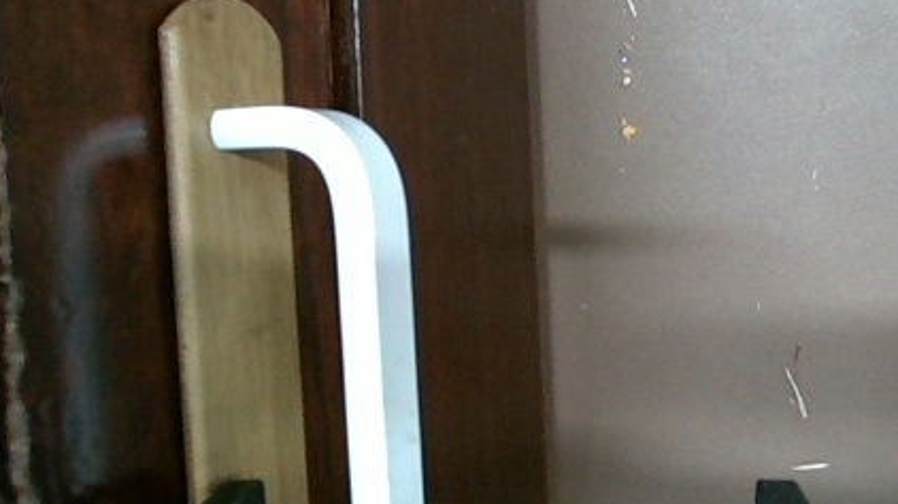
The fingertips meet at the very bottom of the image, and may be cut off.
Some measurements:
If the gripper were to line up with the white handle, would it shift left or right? left
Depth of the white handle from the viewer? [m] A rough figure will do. 0.14 m
